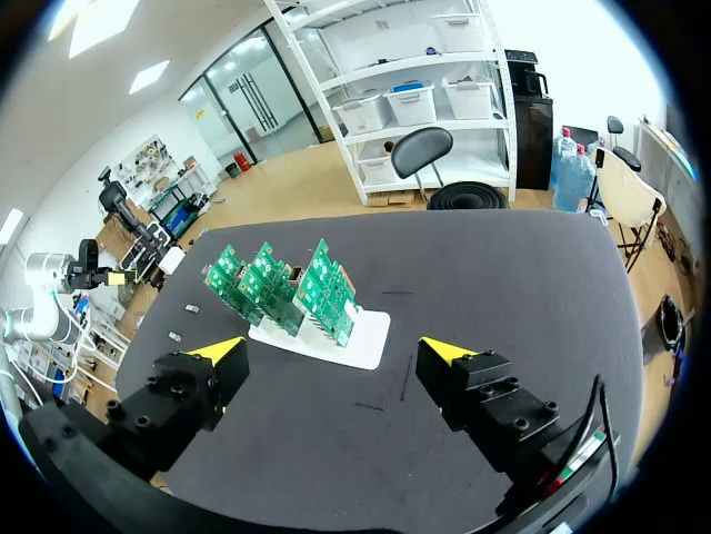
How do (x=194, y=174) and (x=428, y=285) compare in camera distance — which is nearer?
(x=428, y=285)

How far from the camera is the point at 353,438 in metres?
0.206

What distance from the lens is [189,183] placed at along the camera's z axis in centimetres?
349.3

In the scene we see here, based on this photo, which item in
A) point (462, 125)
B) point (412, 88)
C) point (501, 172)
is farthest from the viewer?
point (501, 172)

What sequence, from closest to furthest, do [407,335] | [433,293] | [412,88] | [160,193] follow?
[407,335] < [433,293] < [412,88] < [160,193]

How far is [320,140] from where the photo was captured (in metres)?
3.292

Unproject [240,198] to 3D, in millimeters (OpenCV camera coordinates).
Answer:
(-1427, -867, 3040)

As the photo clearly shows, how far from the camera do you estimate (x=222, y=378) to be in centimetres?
7.3

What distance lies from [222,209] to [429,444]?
350.5cm

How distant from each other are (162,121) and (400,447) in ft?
16.489

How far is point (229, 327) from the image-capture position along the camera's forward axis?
0.399 meters

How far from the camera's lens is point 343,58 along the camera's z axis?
1.374 meters

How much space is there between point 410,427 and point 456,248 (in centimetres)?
25.9

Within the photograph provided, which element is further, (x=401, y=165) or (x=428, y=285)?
(x=401, y=165)

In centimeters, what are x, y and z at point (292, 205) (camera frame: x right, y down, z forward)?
(-47.7, -53.7, 224.3)

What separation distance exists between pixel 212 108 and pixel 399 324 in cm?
472.6

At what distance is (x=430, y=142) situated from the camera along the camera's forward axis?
2.507ft

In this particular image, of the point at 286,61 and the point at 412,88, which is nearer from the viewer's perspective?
the point at 412,88

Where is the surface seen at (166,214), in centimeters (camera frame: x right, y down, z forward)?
(-296.0, -77.1, 311.0)

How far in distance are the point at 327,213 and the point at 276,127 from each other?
2478 mm

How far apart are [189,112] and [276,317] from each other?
16.772 ft

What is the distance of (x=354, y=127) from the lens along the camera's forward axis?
1.333 metres

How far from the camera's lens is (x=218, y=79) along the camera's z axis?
2.699 meters
